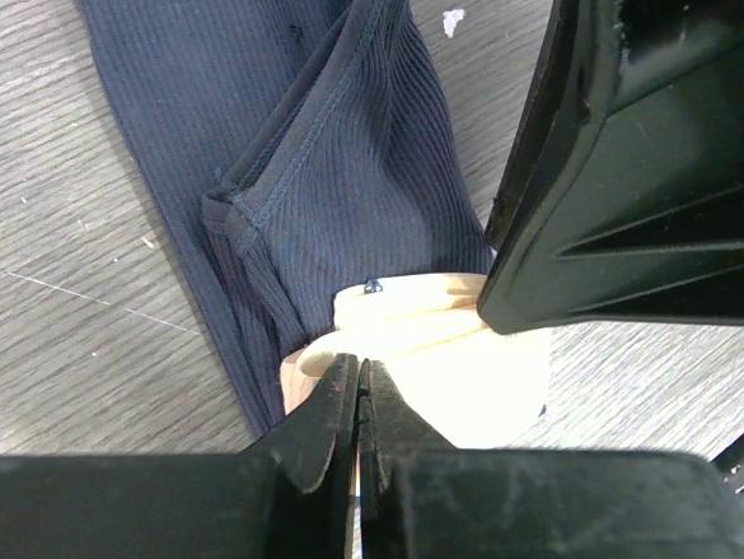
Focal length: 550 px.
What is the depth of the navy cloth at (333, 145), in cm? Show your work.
Physical size: about 8.5 cm
Edges: (164, 219), (443, 99)
Size in the image = sqrt((443 - 164)^2 + (219 - 99)^2) = 304 px
Depth = focal length * physical size / size in the image = 550 * 8.5 / 304 = 15.4 cm
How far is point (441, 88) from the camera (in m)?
0.16
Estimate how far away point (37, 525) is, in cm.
3.2
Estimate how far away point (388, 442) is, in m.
0.09
